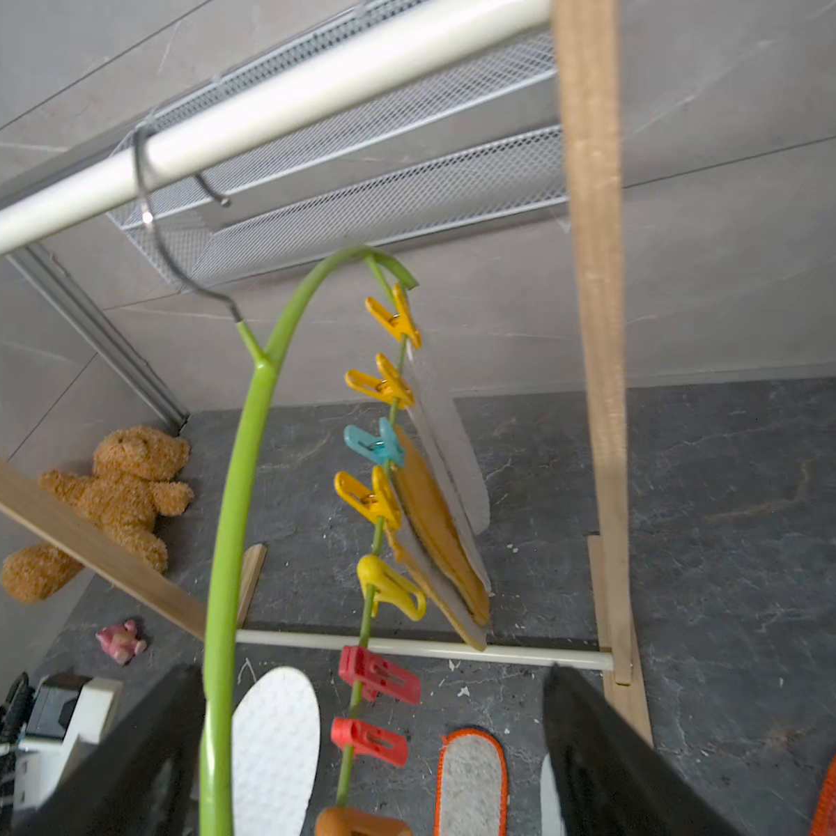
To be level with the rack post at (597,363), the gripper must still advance 0.09 metres.
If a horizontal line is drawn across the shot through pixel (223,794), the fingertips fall above it.
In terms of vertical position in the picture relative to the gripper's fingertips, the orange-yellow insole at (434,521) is further up.
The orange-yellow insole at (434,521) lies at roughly 0.34 metres from the camera.
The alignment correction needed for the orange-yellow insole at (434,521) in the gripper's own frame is 0.04 metres to the right and 0.12 metres down.
